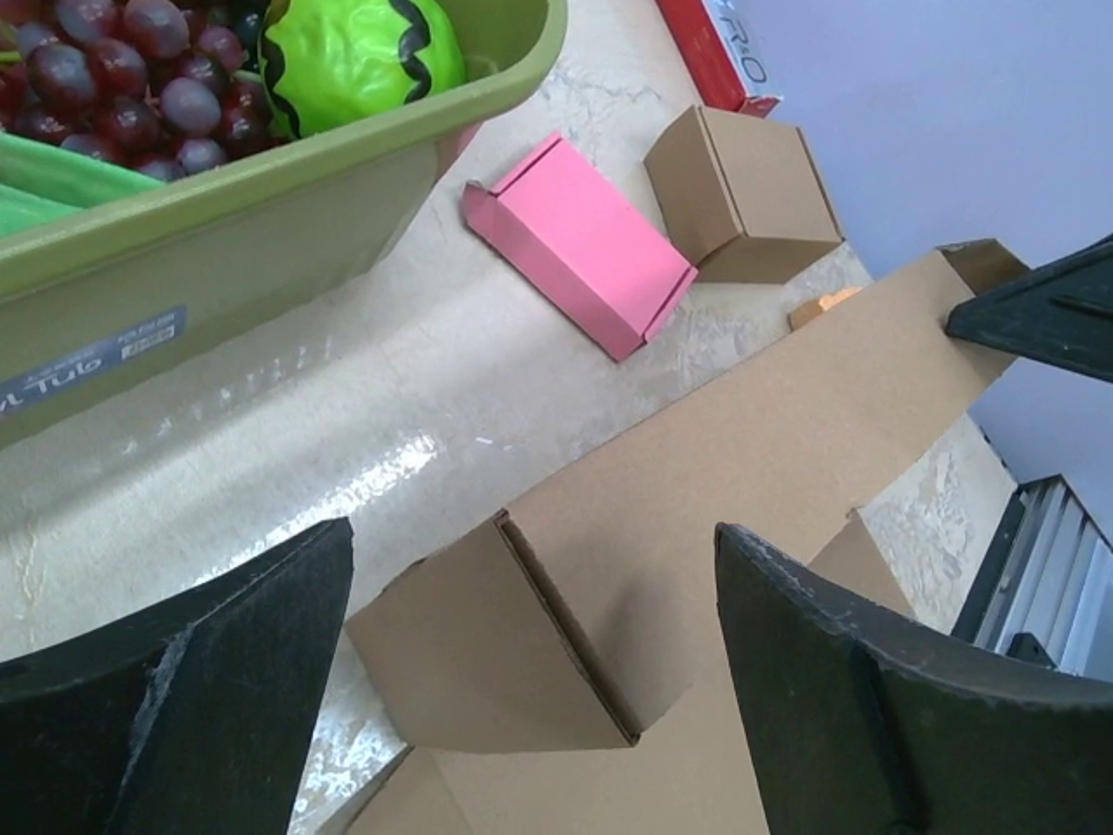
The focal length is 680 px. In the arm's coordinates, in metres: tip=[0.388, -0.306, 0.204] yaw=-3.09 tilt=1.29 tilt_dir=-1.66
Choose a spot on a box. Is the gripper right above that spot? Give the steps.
Box: at (748, 213)
Going straight down, the gripper lands at: (516, 542)
Gap right in the image ≈ 0.209 m
Gap up in the image ≈ 0.270 m
Image right, in the arm's axes = (cos(yaw), sin(yaw)) = (cos(-3.09), sin(-3.09)) = (-0.999, -0.052)
Image up, in the arm's axes = (-sin(yaw), cos(yaw)) = (0.052, -0.999)
Move = gap right × image right + gap up × image up = 0.209 × (-0.999, -0.052) + 0.270 × (0.052, -0.999) = (-0.195, -0.281) m
Goal = tip + move = (0.388, -0.306) + (-0.195, -0.281) = (0.193, -0.587) m
Length of the move = √((-0.195)² + (-0.281)²) = 0.342 m
Lined up (within 0.02 m)? 0.342 ≥ 0.02, so no
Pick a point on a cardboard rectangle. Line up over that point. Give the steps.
Cardboard rectangle: at (553, 218)
Going straight down, the gripper lands at: (516, 542)
Gap right in the image ≈ 0.082 m
Gap up in the image ≈ 0.238 m
Image right, in the arm's axes = (cos(yaw), sin(yaw)) = (cos(-3.09), sin(-3.09)) = (-0.999, -0.052)
Image up, in the arm's axes = (-sin(yaw), cos(yaw)) = (0.052, -0.999)
Move = gap right × image right + gap up × image up = 0.082 × (-0.999, -0.052) + 0.238 × (0.052, -0.999) = (-0.070, -0.242) m
Goal = tip + move = (0.388, -0.306) + (-0.070, -0.242) = (0.318, -0.548) m
Length of the move = √((-0.070)² + (-0.242)²) = 0.252 m
Lined up to begin with (within 0.02 m)? 0.252 ≥ 0.02, so no
